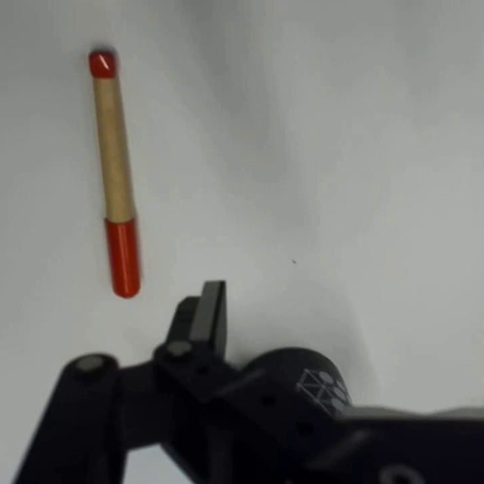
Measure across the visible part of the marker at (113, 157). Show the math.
Physical span ≈ 13.2 cm
Endpoints: (103, 51), (127, 298)
Apparent span = √((127 − 103)² + (298 − 51)²) = 248 px
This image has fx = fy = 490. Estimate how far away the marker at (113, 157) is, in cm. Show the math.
Distance from the camera = focal length × physical span ÷ apparent span = 490 × 13.2 ÷ 248 = 26.1 cm
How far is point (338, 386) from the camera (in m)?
0.31
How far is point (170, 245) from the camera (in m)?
0.29
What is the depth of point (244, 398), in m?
0.09
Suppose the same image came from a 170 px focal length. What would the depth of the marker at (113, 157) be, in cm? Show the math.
Distance from the camera = focal length × physical span ÷ apparent span = 170 × 13.2 ÷ 248 = 9.0 cm
